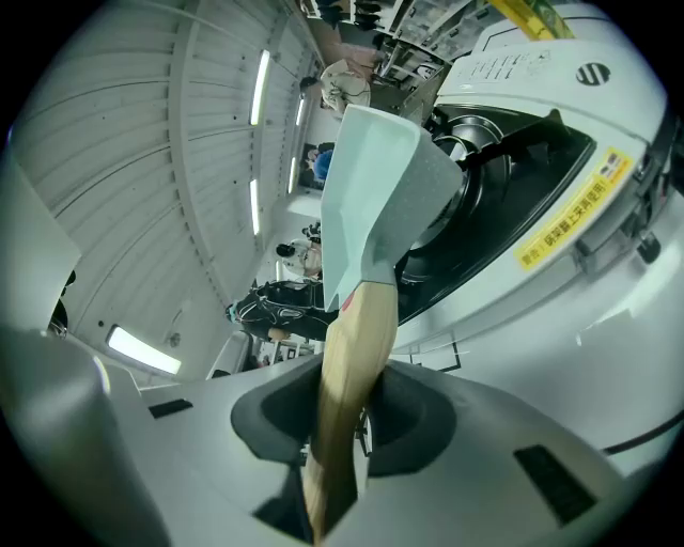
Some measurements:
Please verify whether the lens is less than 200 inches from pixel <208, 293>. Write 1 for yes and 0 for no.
1
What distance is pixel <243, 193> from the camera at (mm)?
3039 millimeters
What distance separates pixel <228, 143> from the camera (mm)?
1916 millimeters
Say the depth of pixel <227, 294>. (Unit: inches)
118.5 inches
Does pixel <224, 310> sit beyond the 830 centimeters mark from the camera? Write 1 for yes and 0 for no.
0
